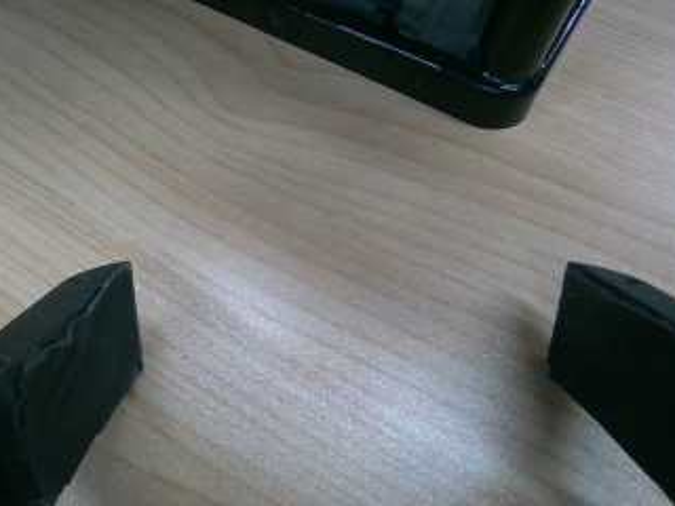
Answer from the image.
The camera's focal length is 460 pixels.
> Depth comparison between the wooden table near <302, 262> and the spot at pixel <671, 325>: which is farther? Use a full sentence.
Comparing the spot at pixel <671, 325> and the wooden table near <302, 262>, the more distant object is the wooden table near <302, 262>.
